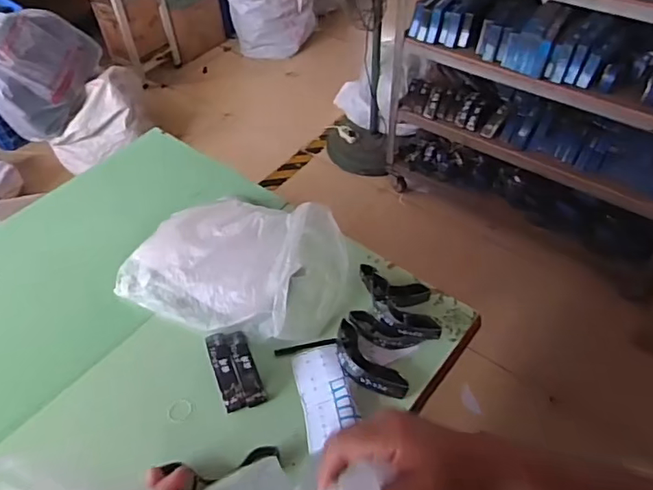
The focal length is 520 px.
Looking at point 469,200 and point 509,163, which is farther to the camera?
point 469,200

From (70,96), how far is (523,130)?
6.379 feet

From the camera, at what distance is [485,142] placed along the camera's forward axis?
1942 mm

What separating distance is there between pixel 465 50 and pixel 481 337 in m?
1.33

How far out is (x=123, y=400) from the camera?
94.3 centimetres

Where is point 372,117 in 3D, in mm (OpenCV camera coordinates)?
(220, -605, 2460)

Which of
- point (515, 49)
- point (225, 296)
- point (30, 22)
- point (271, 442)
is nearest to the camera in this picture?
point (271, 442)

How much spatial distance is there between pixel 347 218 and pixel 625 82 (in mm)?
1341

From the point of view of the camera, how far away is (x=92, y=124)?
2376mm

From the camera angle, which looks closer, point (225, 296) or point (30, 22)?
point (225, 296)

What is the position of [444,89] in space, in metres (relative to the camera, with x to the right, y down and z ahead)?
(0.455, -0.601, 2.000)

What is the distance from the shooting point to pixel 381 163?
241.7 centimetres

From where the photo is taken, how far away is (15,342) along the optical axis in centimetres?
112.5

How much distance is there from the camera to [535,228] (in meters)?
2.03

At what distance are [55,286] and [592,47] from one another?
1587 mm

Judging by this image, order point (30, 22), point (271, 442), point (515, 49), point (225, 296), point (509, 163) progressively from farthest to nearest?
point (30, 22), point (509, 163), point (515, 49), point (225, 296), point (271, 442)

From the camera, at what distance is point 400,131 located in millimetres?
2361

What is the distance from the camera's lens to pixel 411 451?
1.087ft

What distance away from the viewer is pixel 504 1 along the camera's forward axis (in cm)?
163.7

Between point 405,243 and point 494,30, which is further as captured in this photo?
point 405,243

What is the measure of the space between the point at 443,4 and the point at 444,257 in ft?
3.73

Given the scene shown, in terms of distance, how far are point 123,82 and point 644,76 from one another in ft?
7.09

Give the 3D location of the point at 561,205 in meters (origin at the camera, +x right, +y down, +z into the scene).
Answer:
(0.848, -0.142, 1.866)
